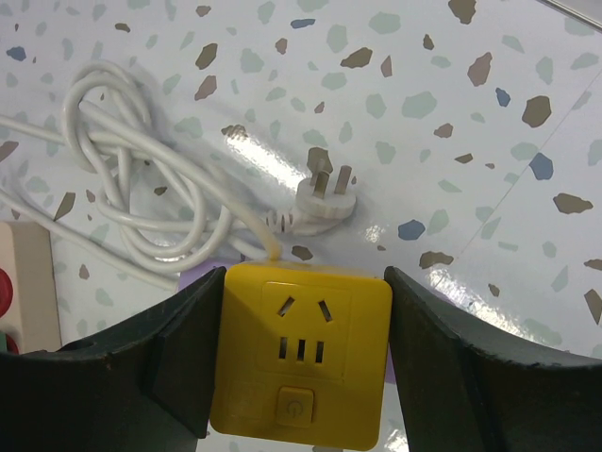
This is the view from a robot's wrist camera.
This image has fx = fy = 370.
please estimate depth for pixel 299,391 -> ~11.8 cm
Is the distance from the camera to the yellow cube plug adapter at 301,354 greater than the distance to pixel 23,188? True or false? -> false
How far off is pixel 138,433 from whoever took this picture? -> ~7.3 cm
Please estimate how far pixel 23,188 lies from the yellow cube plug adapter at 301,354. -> ~28.4 cm
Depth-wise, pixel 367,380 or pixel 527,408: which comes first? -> pixel 527,408
